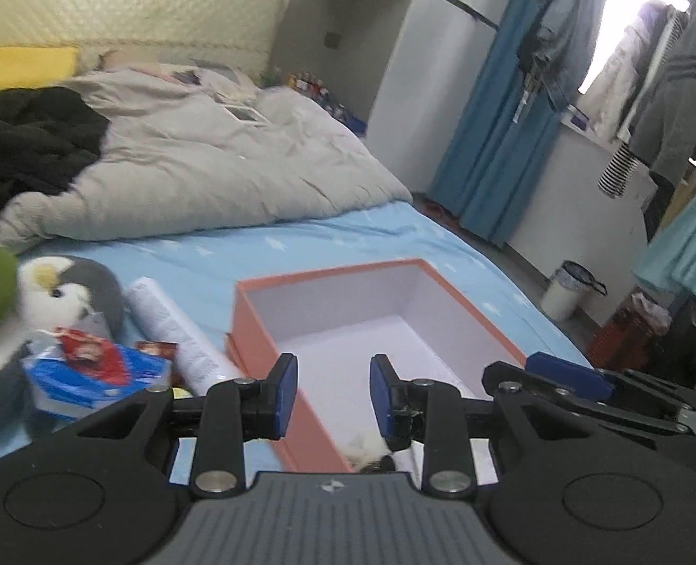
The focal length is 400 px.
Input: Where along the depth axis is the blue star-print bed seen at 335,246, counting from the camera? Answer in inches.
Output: 30.6
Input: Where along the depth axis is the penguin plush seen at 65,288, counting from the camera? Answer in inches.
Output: 14.0
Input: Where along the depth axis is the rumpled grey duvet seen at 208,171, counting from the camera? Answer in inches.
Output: 25.9
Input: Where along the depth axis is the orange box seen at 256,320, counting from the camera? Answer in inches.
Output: 15.9
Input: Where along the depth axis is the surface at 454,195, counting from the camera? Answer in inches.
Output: 96.1
